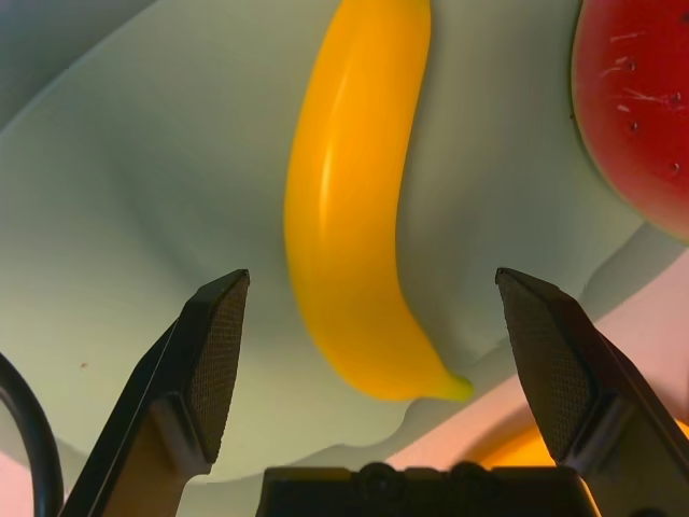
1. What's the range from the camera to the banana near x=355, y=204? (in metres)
Roughly 0.137 metres.
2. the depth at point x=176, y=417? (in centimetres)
Somewhere near 8.0 centimetres.
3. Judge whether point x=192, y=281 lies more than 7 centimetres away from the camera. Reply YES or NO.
YES.
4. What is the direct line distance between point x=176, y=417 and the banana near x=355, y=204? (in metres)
Roughly 0.083 metres.
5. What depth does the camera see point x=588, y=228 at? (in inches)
It's 7.2 inches away.
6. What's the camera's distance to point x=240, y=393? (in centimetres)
I'd estimate 17.9 centimetres.
